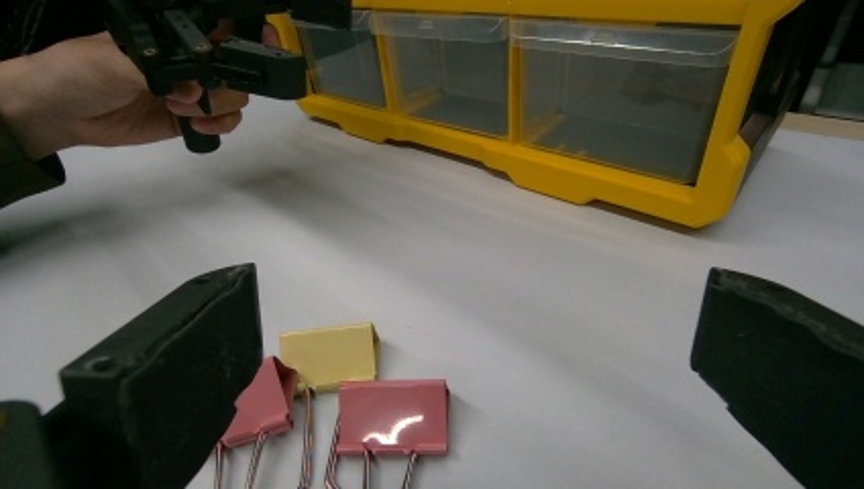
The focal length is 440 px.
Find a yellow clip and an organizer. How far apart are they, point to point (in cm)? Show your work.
Yellow clip: at (329, 355), depth ≈ 19.1 cm
Organizer: at (612, 174), depth ≈ 26.2 cm
Difference across the image ≈ 17.6 cm
Depth difference = 26.2 − 19.1 = 7.1 cm
Total distance = √(difference across the image² + depth difference²) = √(17.6² + 7.1²) = 19.0 cm
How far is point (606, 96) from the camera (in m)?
0.249
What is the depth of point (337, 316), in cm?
22.7
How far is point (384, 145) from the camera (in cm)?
38.7
